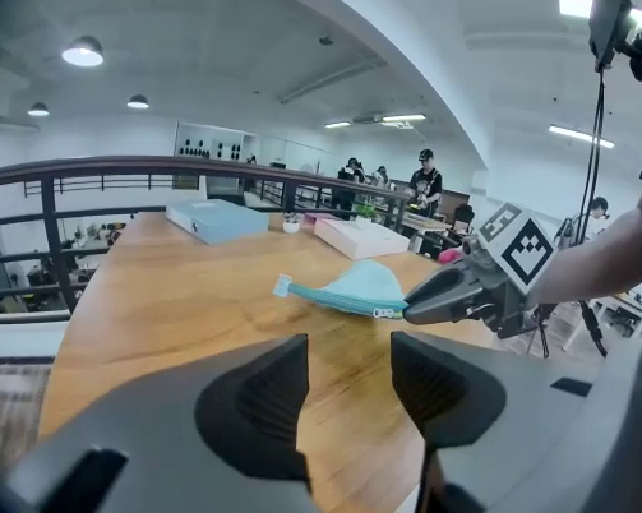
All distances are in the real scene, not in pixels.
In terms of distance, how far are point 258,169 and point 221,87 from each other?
5.75m

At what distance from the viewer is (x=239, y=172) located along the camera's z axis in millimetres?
886

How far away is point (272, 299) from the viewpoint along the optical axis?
0.36 meters

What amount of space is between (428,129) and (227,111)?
5.89m

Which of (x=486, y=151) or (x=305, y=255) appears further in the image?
(x=486, y=151)

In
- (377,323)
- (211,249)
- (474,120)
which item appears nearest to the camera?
(377,323)

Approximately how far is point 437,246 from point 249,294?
5.165 feet

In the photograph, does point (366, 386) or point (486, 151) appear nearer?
point (366, 386)

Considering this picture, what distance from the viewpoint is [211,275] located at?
1.278 feet

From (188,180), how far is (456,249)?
6.84 m

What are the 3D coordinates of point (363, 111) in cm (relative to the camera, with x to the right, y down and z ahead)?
(114.0, -425.0, 466.5)

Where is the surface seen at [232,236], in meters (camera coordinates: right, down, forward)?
(-0.275, -0.059, 0.582)

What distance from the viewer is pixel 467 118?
6.052ft

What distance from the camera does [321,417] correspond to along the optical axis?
176 mm

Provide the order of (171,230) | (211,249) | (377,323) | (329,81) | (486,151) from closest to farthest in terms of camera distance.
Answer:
1. (377,323)
2. (211,249)
3. (171,230)
4. (486,151)
5. (329,81)

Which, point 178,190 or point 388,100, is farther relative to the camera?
point 178,190

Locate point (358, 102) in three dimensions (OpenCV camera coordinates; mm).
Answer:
(912, -4208, 4274)

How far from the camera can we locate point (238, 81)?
403.5 centimetres

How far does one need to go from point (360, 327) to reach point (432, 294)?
0.14 meters

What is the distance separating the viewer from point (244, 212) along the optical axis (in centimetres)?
67.3

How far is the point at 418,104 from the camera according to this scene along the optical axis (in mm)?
3391

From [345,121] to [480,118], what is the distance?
12.954 ft

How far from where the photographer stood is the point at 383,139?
16.358 ft
